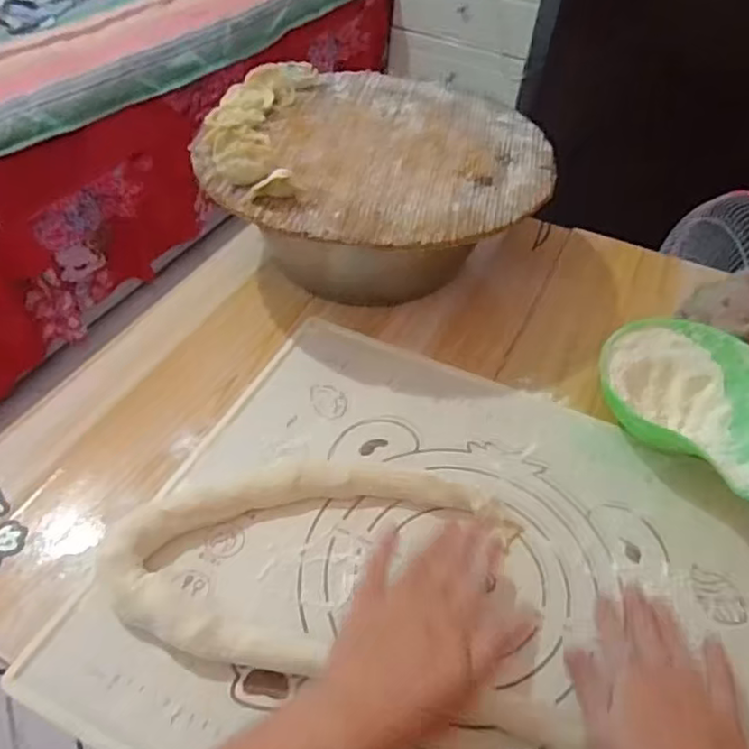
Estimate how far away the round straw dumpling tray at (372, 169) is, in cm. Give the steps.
Endpoints: (191, 153), (556, 164)
True size ≈ 37.2 cm
Apparent size = √((556 − 191)² + (164 − 153)²) = 365 px
Focal length ≈ 650 px
Depth = focal length × true size / apparent size = 650 × 37.2 / 365 = 66.2 cm
